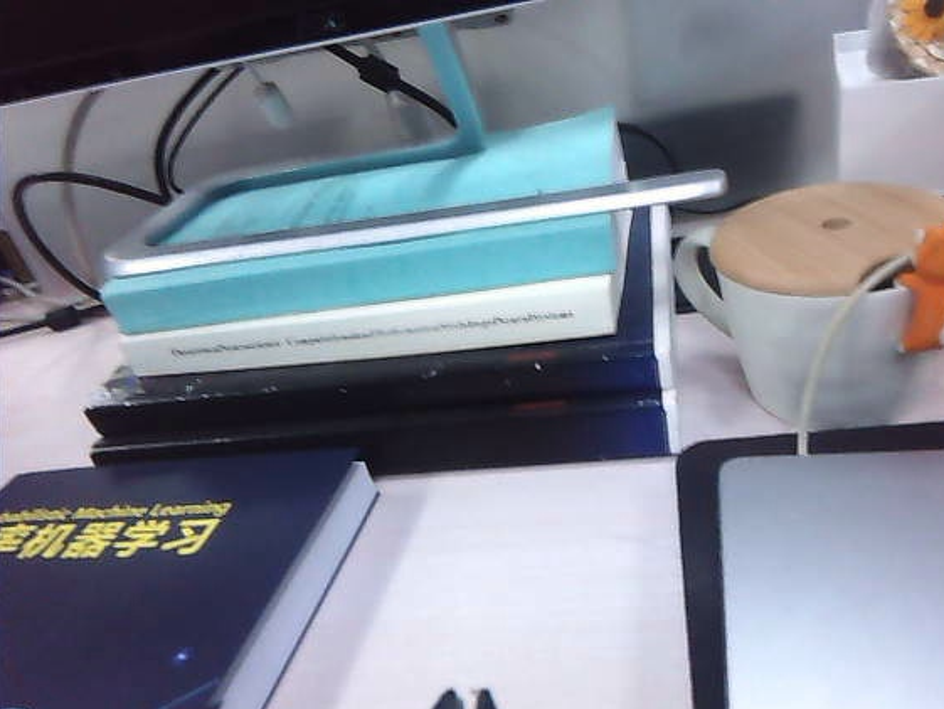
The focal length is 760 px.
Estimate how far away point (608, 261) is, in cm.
34.4
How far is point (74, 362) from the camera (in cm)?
54.7
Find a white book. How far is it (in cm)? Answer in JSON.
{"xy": [574, 307], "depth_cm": 34.4}
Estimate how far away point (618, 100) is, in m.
0.53
